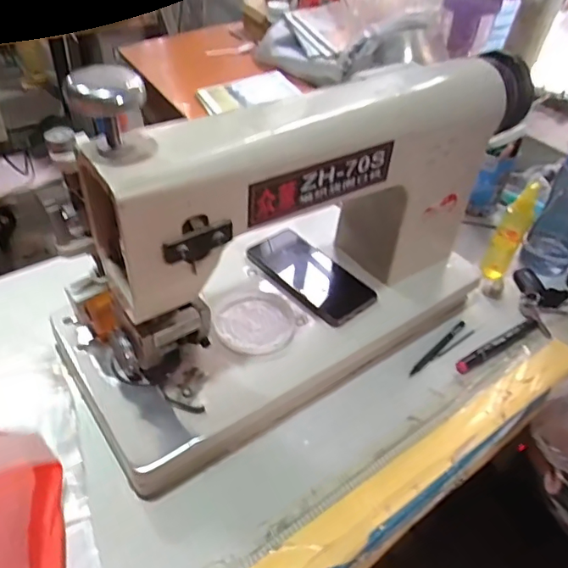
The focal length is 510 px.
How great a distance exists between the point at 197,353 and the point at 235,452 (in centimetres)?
10.9

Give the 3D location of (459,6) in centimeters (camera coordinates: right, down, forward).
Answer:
(36.0, -57.1, 104.9)

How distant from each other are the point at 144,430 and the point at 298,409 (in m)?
0.16

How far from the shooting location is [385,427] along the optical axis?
561 millimetres

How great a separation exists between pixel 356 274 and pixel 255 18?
1030mm

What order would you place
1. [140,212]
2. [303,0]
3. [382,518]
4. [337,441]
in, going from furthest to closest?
[303,0], [337,441], [382,518], [140,212]

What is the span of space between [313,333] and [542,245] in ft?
1.47

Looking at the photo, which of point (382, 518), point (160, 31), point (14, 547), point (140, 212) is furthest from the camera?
point (160, 31)

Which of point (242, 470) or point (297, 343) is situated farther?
point (297, 343)

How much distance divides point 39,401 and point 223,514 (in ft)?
0.76

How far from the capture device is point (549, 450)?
2.189 ft

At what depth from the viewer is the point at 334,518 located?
0.49m

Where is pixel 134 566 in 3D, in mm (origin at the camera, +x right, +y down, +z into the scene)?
(-130, 245, 442)

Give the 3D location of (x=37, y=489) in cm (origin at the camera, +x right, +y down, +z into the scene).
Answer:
(-21.9, 18.3, 45.3)

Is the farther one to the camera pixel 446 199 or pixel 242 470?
pixel 446 199

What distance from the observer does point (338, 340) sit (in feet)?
1.91

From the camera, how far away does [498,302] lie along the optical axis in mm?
734

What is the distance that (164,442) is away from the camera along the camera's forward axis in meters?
0.47

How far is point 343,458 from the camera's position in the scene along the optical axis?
0.53 metres

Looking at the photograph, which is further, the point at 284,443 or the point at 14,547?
the point at 284,443

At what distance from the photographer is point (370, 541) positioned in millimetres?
472

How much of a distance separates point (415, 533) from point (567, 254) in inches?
30.93

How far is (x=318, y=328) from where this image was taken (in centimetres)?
58.5
